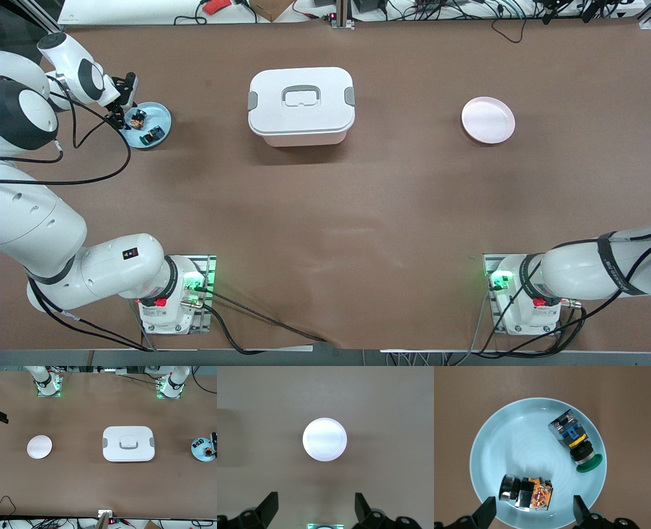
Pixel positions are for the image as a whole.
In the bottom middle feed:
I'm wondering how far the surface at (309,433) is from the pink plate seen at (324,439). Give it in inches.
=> Approximately 2.8 in.
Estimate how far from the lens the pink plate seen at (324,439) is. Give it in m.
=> Approximately 0.561 m.
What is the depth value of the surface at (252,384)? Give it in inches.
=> Approximately 20.2 in.
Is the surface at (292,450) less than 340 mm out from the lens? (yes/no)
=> No.
